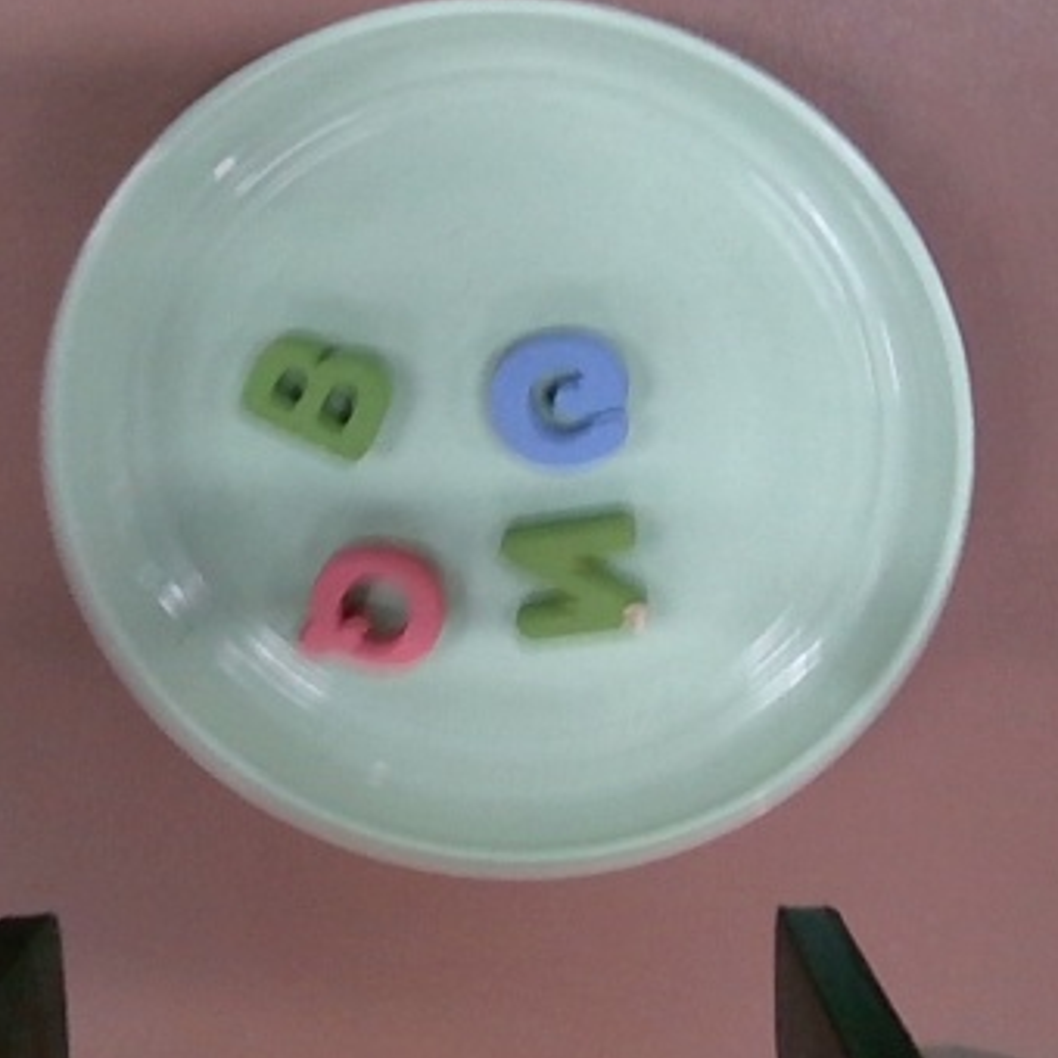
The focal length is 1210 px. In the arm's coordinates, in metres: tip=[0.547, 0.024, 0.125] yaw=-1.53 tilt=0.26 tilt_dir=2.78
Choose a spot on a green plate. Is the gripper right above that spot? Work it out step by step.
Green plate: at (869, 300)
Going straight down, the gripper lands at: (502, 556)
Offset right in the image ≈ 0.078 m
Offset up in the image ≈ 0.062 m
Image right, in the arm's axes = (cos(yaw), sin(yaw)) = (cos(-1.53), sin(-1.53)) = (0.041, -0.999)
Image up, in the arm's axes = (-sin(yaw), cos(yaw)) = (0.999, 0.041)
Move = offset right * image right + offset up * image up = 0.078 * (0.041, -0.999) + 0.062 * (0.999, 0.041) = (0.065, -0.075) m
Goal = tip + move = (0.547, 0.024) + (0.065, -0.075) = (0.612, -0.051) m
Distance to move = sqrt(0.065^2 + (-0.075)^2) = 0.099 m
Lined up (within 0.02 m)? 0.099 >= 0.02, so no
